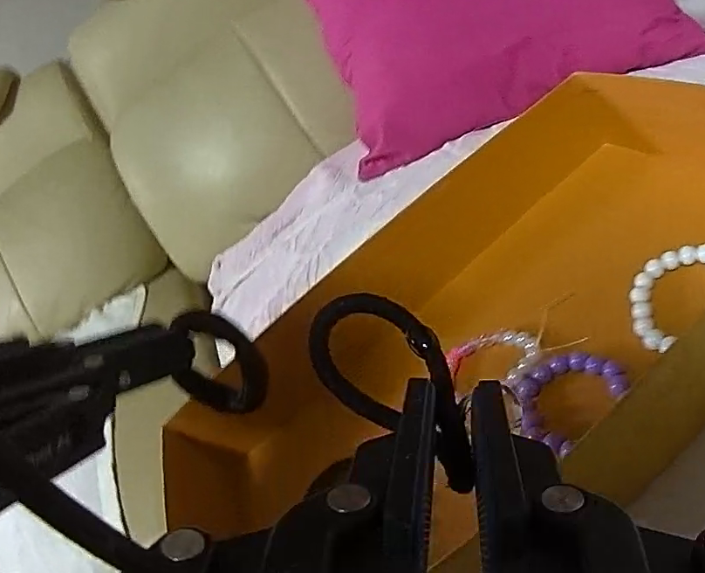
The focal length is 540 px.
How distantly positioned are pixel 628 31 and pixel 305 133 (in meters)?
0.382

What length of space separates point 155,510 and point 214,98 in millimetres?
488

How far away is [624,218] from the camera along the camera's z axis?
11.27 inches

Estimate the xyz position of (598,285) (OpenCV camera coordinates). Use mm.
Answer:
(129, 0, 263)

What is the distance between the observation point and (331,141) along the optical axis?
0.624 m

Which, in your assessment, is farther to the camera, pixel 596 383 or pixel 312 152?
pixel 312 152

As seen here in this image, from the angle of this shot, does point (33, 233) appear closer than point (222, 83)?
No

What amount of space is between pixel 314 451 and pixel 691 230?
251 millimetres

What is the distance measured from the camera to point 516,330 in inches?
10.97

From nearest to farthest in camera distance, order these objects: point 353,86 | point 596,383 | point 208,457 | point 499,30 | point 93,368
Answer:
point 93,368 → point 596,383 → point 208,457 → point 499,30 → point 353,86

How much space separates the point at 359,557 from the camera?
0.079 m

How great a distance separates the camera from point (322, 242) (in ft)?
1.654

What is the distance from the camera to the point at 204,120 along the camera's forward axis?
2.111 ft

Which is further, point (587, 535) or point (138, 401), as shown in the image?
point (138, 401)

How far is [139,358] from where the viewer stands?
196 mm

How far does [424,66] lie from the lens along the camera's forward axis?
0.487 metres

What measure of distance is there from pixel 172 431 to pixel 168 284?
1.536ft

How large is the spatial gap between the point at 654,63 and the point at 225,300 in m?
0.530

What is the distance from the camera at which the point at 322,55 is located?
61.8 centimetres

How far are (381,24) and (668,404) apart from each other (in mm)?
468

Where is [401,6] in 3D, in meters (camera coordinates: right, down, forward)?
(0.042, -0.284, 0.493)

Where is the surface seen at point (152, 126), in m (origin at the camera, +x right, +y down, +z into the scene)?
(-0.278, -0.209, 0.670)

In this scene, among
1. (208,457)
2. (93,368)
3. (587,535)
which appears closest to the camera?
(587,535)
